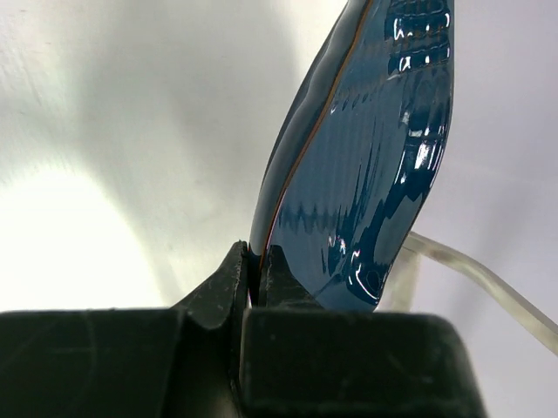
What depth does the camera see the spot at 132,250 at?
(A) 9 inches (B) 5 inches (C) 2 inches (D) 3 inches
(A) 9 inches
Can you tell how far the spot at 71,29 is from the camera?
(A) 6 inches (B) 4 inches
(A) 6 inches
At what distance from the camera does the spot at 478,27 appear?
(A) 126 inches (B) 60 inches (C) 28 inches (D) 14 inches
(D) 14 inches
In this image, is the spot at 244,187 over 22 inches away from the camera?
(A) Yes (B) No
(B) No
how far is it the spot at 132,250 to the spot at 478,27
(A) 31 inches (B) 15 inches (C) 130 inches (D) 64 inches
(B) 15 inches
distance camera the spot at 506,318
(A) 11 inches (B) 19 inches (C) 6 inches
(B) 19 inches
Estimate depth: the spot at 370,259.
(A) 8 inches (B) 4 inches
(A) 8 inches
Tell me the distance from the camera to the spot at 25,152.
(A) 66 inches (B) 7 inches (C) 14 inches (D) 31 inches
(B) 7 inches
